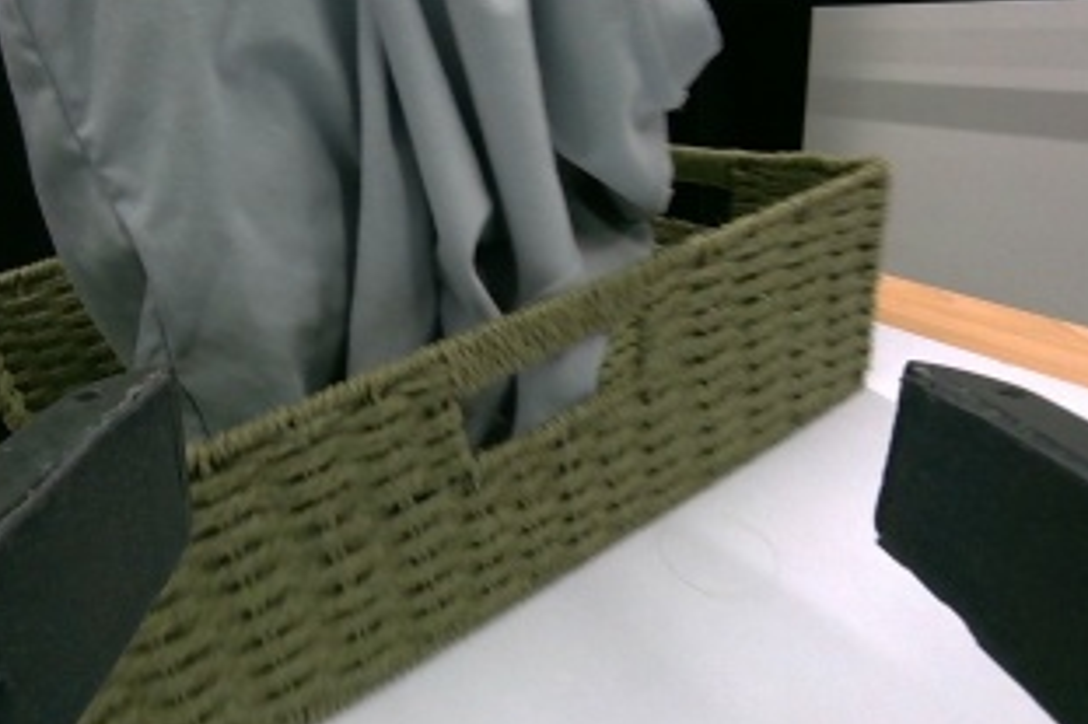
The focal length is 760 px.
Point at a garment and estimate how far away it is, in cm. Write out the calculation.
Location: (341, 110)
Edges: (36, 180), (669, 180)
Apparent size = 669 - 36 = 633 px
Actual size: about 21.2 cm
Distance from the camera = focal length * actual size / apparent size = 760 * 21.2 / 633 = 25.5 cm
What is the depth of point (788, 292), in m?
0.327
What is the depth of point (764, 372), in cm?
33.4
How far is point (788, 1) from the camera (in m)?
1.254
